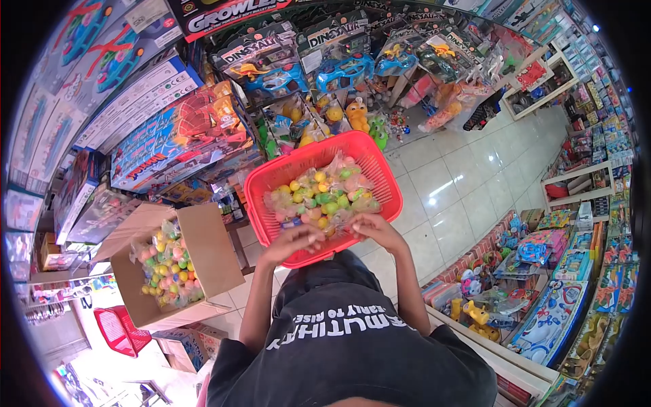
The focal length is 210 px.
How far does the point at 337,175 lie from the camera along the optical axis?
25.54 inches

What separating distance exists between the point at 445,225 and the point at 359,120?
1146 mm

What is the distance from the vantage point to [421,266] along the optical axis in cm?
137.9

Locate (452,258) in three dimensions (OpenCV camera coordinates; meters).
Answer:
(1.013, 0.432, 1.419)

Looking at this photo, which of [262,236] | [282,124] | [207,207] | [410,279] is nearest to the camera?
[410,279]

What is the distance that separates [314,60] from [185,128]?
322 millimetres

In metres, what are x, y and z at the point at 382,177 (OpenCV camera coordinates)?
(0.169, -0.083, 0.621)

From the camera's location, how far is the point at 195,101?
36.4 centimetres

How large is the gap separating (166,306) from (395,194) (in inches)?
38.72

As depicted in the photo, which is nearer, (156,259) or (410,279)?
(410,279)

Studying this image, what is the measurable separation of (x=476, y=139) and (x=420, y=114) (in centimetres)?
73.9

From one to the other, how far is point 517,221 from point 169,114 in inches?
97.67

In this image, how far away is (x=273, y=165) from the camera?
0.563 metres

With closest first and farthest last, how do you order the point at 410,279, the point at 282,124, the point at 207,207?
the point at 410,279 < the point at 207,207 < the point at 282,124

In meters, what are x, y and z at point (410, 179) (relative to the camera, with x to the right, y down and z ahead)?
(0.632, -0.189, 1.484)

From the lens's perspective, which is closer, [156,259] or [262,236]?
[262,236]

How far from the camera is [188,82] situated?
0.330 metres

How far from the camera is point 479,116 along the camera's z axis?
1.176 m

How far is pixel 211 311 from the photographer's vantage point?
0.565 meters

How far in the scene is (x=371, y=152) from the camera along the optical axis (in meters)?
0.601

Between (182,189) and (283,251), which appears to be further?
(182,189)

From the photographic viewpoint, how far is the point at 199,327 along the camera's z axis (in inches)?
47.06

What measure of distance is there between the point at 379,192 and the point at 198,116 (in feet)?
1.843
